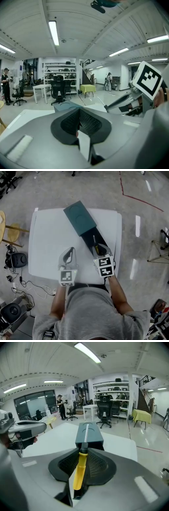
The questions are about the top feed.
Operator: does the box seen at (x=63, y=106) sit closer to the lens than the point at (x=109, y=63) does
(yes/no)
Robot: Yes
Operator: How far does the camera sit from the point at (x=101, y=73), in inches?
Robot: Approx. 230.8 in
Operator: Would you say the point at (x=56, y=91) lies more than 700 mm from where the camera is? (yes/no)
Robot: Yes
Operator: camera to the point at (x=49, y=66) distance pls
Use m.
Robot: Approx. 2.552 m
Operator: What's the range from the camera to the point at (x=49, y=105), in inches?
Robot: Approx. 64.1 in
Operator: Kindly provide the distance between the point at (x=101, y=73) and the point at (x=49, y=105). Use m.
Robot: Approx. 5.877 m
